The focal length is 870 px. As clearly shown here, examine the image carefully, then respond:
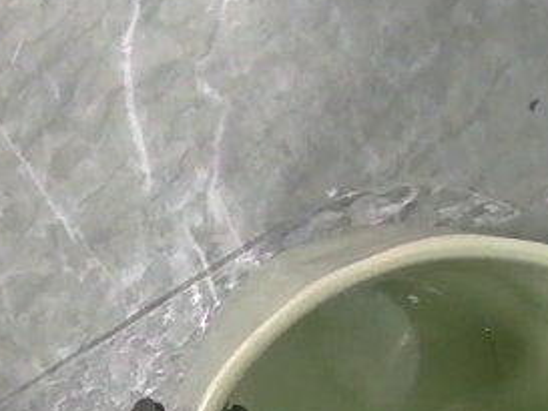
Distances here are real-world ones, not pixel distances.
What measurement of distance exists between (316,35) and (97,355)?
0.127 metres

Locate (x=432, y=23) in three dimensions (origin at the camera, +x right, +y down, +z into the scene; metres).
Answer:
(0.041, -0.046, 0.232)

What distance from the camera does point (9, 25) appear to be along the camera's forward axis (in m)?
0.278

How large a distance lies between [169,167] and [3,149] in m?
0.062

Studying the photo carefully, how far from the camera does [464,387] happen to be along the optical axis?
0.194 metres

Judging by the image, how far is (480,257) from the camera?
124 mm

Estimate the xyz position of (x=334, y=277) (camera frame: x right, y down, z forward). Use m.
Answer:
(0.008, 0.010, 0.121)

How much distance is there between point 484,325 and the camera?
0.189 meters

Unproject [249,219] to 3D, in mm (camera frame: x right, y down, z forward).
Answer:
(-7, 5, 259)

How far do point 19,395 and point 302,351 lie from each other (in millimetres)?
142

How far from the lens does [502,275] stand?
0.153 meters

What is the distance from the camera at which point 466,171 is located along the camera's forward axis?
23.4cm

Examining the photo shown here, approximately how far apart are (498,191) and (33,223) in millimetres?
150

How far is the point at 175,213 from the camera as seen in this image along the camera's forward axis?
0.877 ft

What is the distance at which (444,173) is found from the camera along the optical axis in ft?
0.776

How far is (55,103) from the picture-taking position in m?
0.277
